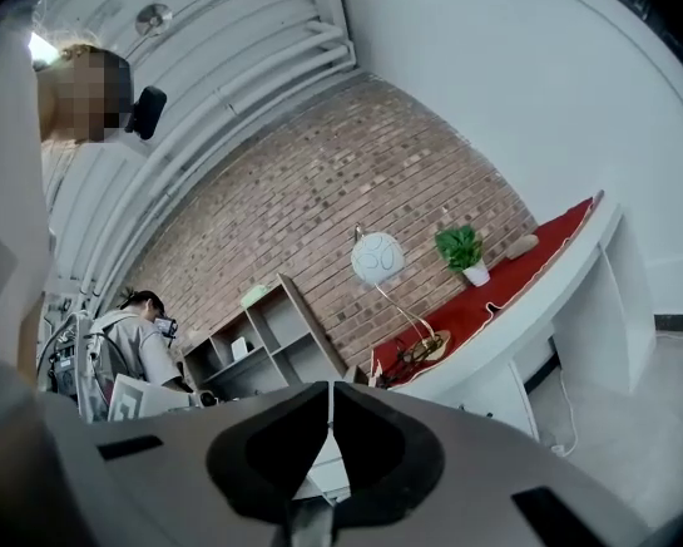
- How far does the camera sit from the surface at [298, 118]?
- 1228 mm or so.
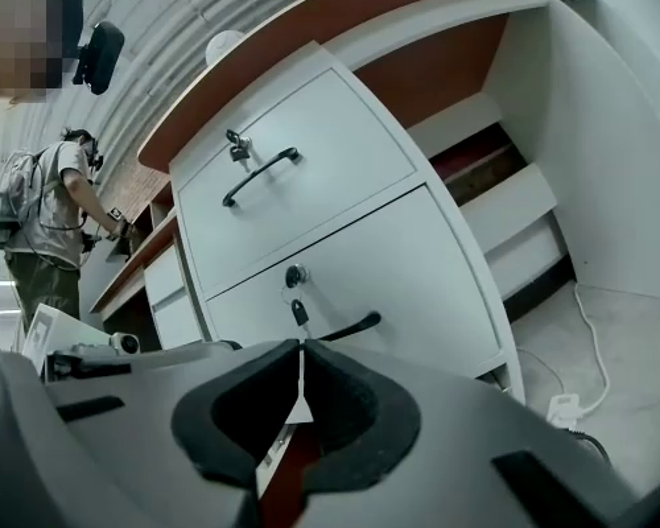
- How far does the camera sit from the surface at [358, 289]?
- 191 mm or so.
